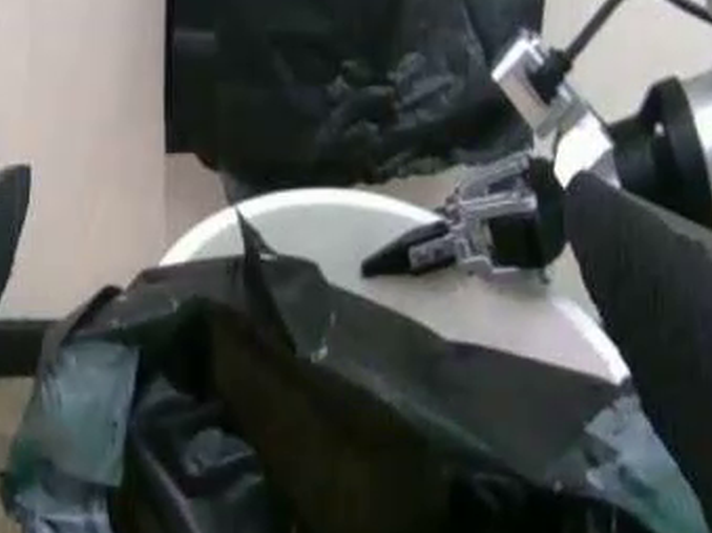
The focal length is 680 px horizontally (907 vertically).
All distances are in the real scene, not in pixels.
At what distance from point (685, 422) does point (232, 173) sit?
0.444 m

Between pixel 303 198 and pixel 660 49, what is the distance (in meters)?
0.431

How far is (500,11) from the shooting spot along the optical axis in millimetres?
570

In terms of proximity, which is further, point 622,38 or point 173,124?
point 622,38

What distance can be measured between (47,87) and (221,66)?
163 millimetres

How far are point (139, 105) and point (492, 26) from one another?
0.299 m

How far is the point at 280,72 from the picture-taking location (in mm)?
502

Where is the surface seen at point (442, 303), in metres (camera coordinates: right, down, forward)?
(0.054, 0.017, 0.463)

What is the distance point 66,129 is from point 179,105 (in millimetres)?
115

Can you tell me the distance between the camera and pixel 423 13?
531 millimetres

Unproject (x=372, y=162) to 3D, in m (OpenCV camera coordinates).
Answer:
(0.012, -0.062, 0.546)

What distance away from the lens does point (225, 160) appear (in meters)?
0.518

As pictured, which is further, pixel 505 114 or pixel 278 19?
pixel 505 114

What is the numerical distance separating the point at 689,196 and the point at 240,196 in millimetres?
300

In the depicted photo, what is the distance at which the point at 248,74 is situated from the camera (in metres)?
0.498

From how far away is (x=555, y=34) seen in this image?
655mm

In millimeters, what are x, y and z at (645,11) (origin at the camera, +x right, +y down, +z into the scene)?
(266, -180, 673)

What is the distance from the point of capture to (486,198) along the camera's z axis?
424 millimetres

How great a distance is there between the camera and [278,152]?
523 mm

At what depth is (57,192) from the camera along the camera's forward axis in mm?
575
